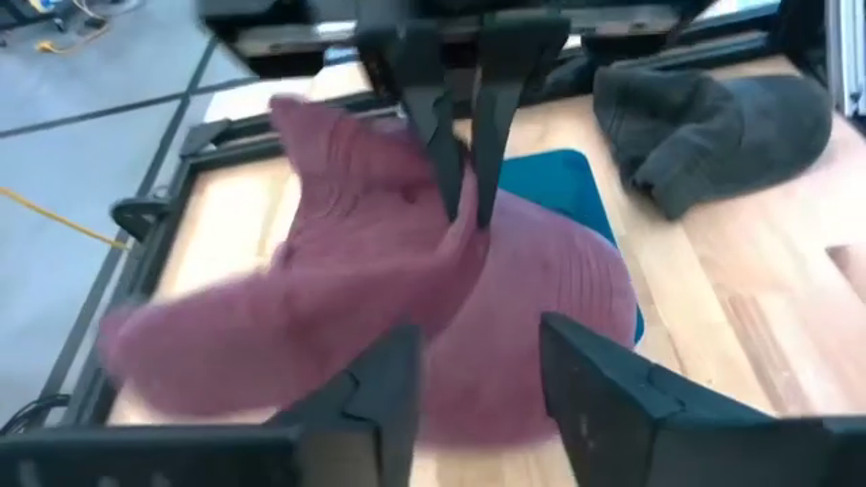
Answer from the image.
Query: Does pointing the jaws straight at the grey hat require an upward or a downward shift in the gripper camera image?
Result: up
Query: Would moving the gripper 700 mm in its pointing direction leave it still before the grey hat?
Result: no
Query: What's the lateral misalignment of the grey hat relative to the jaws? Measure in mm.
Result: right: 228 mm
